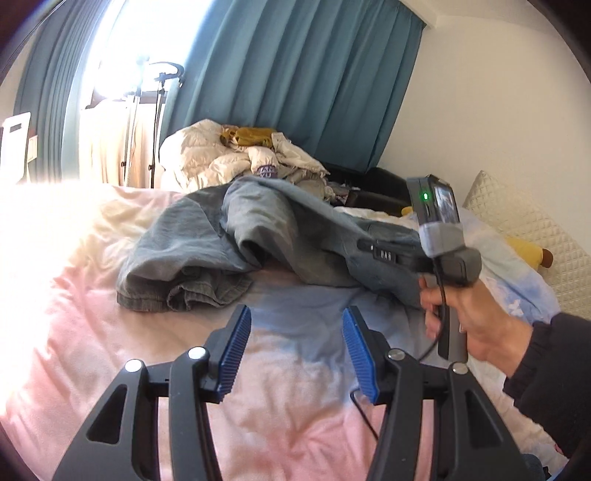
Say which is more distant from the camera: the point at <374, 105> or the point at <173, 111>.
The point at <374, 105>.
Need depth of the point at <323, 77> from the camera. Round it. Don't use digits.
One hundred twenty-two centimetres.
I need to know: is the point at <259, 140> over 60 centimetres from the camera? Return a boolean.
True
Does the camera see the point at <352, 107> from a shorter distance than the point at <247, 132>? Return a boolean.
False
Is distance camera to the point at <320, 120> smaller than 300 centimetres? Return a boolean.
True
